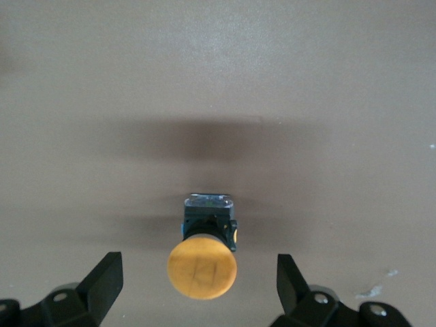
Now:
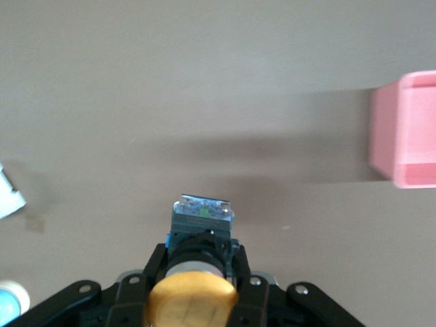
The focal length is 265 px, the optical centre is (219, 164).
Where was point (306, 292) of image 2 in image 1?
on the gripper
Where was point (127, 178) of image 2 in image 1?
[156, 32]
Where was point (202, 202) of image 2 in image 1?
moved
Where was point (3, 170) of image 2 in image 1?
out of view
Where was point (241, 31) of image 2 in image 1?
out of view
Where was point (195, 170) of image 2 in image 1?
[291, 26]
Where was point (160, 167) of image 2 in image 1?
[224, 15]
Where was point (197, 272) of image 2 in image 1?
moved
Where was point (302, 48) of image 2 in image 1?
out of view
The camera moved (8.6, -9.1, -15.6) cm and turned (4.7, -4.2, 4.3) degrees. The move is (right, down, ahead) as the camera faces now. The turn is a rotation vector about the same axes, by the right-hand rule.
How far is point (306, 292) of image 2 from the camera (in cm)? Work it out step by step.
In image 1: it moves with the camera, so can't triangulate
Estimated depth ≈ 10.5 cm
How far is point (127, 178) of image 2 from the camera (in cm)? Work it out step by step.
In image 1: (156, 32)
Lens distortion: small
Without the rotation = (156, 32) rotated by (-4.7, 4.2, -4.3) degrees = (170, 64)
Shift in y = 64 - 178 = -114 px
Pixels from centre = 64 - 164 = -100 px
Depth = (focal length * move down - pixels from centre * move ahead) / shift = (265 * (-9.1) - (-100) * (-15.6)) / (-114) = (-2411.5 - 1560) / (-114) = -3971.5 / (-114) = 34.8 cm
